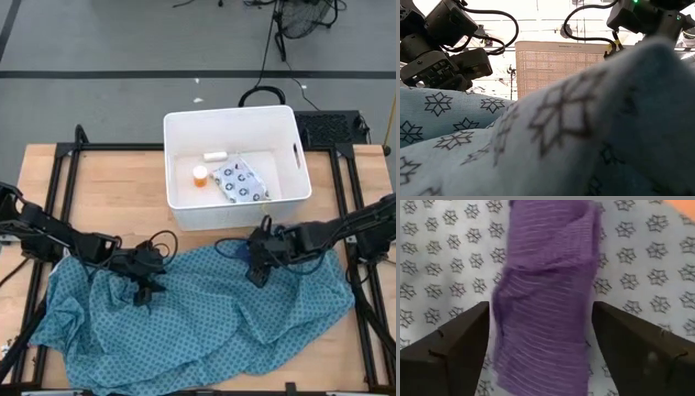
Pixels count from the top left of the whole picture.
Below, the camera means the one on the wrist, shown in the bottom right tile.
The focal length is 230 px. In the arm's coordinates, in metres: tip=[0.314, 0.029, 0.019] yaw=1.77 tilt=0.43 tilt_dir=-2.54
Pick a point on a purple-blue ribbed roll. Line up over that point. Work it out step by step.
Purple-blue ribbed roll: pixel (546, 284)
Going straight down, the gripper lands at: (540, 310)
Offset right in the image: about 0.003 m
Offset up in the image: about 0.012 m
Image right, in the arm's axes = (cos(yaw), sin(yaw)) = (cos(1.77), sin(1.77)) = (-0.198, 0.980)
Image up, in the arm's axes = (-sin(yaw), cos(yaw)) = (-0.980, -0.198)
Move = offset right * image right + offset up * image up = 0.003 * (-0.198, 0.980) + 0.012 * (-0.980, -0.198) = (-0.012, 0.001) m
New position = tip + move = (0.314, 0.029) + (-0.012, 0.001) = (0.302, 0.030) m
Length of the move = sqrt((-0.012)^2 + 0.001^2) = 0.012 m
Lined up to begin with (within 0.02 m)? 0.012 < 0.02, so yes
